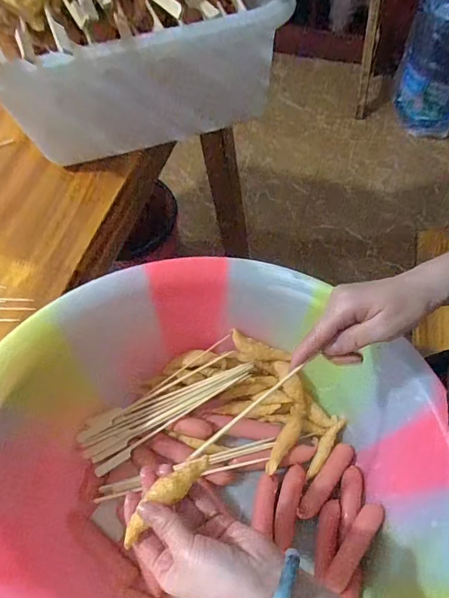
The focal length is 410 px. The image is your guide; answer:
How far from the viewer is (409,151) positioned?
4.434ft

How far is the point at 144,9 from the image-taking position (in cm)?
45.7

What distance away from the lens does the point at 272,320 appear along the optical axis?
1.492 feet

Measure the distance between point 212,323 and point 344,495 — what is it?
0.248 metres

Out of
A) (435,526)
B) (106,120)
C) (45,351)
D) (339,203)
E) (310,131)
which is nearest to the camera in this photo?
(435,526)

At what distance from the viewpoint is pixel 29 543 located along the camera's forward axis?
370 millimetres

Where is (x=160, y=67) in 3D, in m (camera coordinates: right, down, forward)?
(-0.052, -0.198, 0.417)

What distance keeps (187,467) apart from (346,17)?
62.21 inches

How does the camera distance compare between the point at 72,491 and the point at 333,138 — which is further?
the point at 333,138

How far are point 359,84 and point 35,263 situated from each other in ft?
4.689

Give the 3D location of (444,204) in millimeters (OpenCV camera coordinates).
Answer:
(669, -275, 1239)

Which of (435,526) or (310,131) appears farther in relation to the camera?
(310,131)

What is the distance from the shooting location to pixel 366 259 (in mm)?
1239

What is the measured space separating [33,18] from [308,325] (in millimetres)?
362

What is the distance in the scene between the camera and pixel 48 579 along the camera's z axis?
364mm

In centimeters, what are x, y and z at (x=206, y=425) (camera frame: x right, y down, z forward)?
(-1.9, 15.1, 46.8)

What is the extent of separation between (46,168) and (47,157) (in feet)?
0.055

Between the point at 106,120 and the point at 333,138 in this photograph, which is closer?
the point at 106,120

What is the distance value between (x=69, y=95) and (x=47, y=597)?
0.449 metres

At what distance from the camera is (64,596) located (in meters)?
0.364

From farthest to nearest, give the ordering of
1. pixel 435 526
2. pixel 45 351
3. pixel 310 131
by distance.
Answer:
pixel 310 131, pixel 45 351, pixel 435 526

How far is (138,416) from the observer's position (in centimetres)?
46.8

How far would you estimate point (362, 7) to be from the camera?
139.2 centimetres
